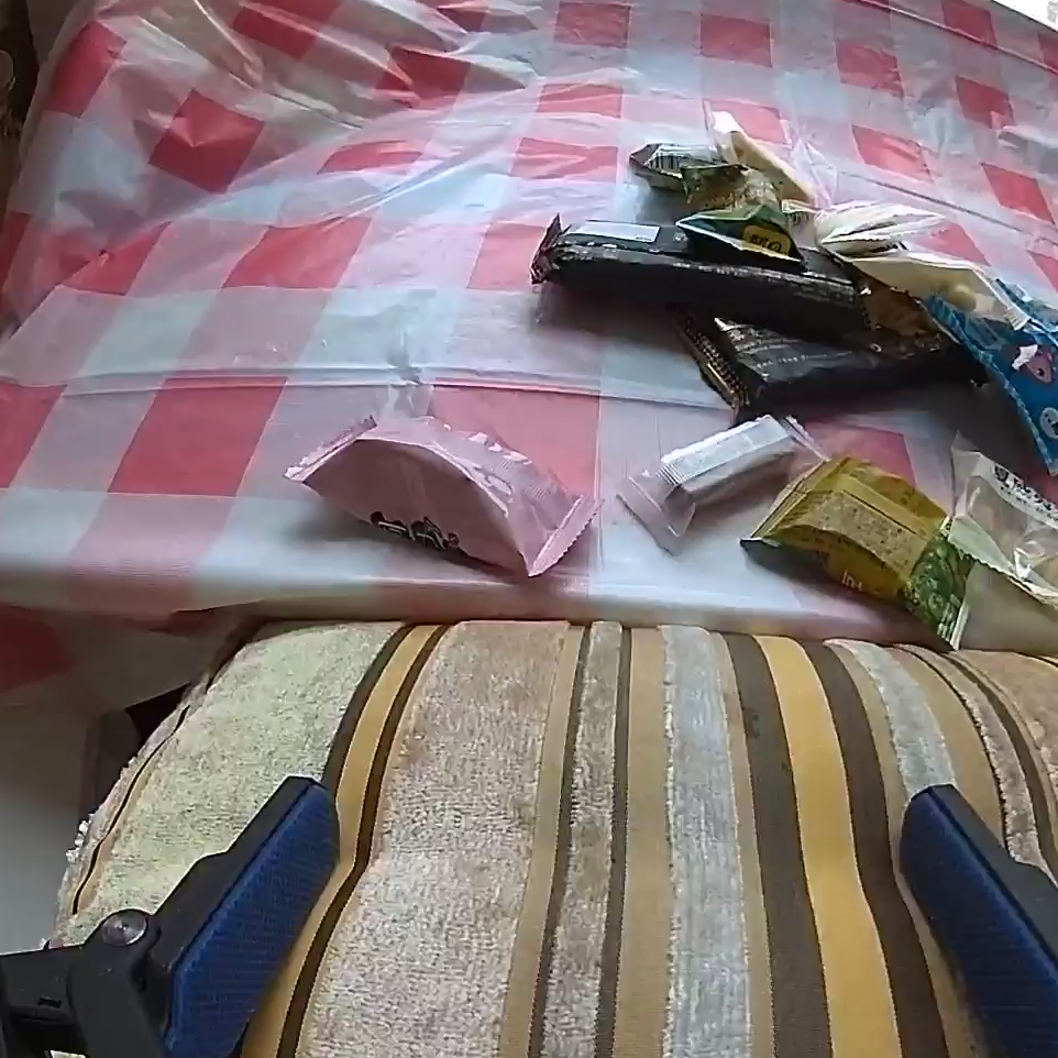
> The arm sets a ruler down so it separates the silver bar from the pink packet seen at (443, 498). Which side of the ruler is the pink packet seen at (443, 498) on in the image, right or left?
left
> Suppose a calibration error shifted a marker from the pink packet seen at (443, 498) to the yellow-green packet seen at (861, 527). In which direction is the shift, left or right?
right
